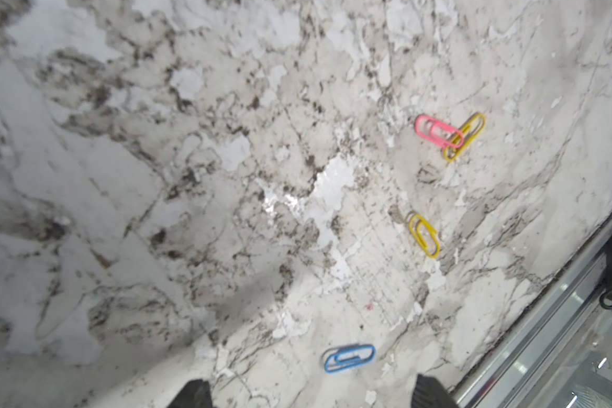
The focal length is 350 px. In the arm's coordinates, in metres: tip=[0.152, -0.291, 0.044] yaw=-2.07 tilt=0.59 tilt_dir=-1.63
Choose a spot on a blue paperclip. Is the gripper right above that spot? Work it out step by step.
Blue paperclip: at (349, 357)
Going straight down, the gripper lands at: (256, 331)
Error right in the picture ≈ 0.042 m
Error up in the picture ≈ -0.025 m
Picture right, in the arm's axes = (cos(yaw), sin(yaw)) = (cos(-2.07), sin(-2.07)) = (-0.479, -0.878)
Picture up, in the arm's axes = (-sin(yaw), cos(yaw)) = (0.878, -0.479)
Move = error right × picture right + error up × picture up = 0.042 × (-0.479, -0.878) + (-0.025) × (0.878, -0.479) = (-0.042, -0.025) m
Goal = tip + move = (0.152, -0.291) + (-0.042, -0.025) = (0.110, -0.316) m
Distance to move = √((-0.042)² + (-0.025)²) = 0.049 m
Lined up (within 0.02 m)? 0.049 ≥ 0.02, so no
